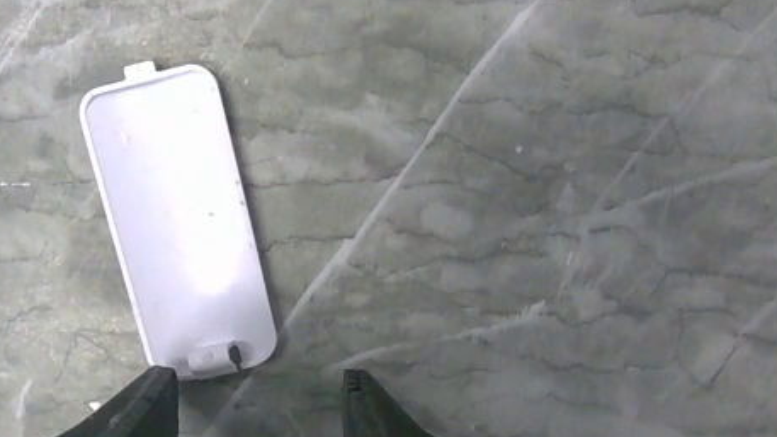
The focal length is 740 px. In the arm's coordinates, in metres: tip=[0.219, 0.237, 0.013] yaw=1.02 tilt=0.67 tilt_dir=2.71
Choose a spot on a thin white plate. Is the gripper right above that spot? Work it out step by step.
Thin white plate: pixel (152, 118)
Spot straight below the gripper: (259, 372)
Offset right in the picture: about -0.020 m
Offset up in the picture: about 0.052 m
Picture right, in the arm's axes = (cos(yaw), sin(yaw)) = (cos(1.02), sin(1.02)) = (0.523, 0.852)
Picture up, in the arm's axes = (-sin(yaw), cos(yaw)) = (-0.852, 0.523)
Move = offset right * picture right + offset up * picture up = -0.020 * (0.523, 0.852) + 0.052 * (-0.852, 0.523) = (-0.055, 0.010) m
Goal = tip + move = (0.219, 0.237) + (-0.055, 0.010) = (0.164, 0.247) m
Length of the move = sqrt((-0.055)^2 + 0.010^2) = 0.056 m
Lined up (within 0.02 m)? 0.056 >= 0.02, so no
